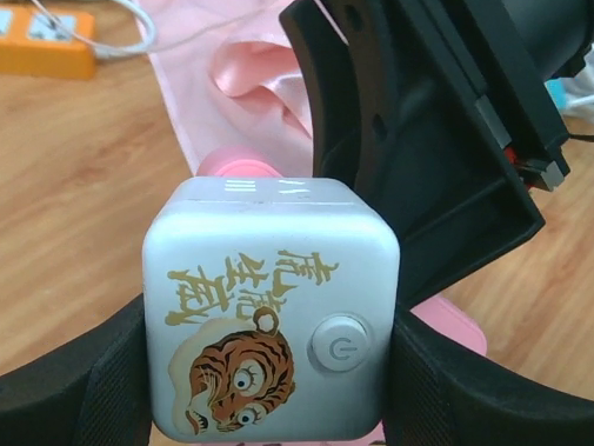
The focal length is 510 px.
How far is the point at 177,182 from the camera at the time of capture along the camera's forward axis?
0.376 m

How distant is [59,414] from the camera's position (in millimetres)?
73

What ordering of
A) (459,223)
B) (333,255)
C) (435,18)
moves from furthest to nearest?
1. (459,223)
2. (435,18)
3. (333,255)

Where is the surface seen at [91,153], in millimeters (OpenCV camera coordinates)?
(-155, -52, 376)

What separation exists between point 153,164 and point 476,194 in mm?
275

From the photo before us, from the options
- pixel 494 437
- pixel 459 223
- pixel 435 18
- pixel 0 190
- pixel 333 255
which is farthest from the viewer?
pixel 0 190

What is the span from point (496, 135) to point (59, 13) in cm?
39.0

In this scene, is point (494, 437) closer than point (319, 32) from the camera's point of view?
Yes

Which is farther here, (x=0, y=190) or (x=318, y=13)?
(x=0, y=190)

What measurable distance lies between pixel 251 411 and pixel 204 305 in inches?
1.08

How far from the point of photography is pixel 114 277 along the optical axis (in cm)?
32.2

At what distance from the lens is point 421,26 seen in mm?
140

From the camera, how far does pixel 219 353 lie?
0.357ft

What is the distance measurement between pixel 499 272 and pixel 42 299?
0.317 metres

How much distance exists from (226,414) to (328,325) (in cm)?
3.1

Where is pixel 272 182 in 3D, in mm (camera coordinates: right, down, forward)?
(-7, -11, 137)

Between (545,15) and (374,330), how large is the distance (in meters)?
0.119

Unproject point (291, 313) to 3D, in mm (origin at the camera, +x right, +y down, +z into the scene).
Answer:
(-1, 19, 108)

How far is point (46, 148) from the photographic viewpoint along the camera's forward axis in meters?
0.371

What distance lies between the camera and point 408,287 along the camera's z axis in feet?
0.582

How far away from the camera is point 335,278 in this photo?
108 millimetres

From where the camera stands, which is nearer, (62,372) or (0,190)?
(62,372)

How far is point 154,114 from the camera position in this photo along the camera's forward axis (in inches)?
16.20
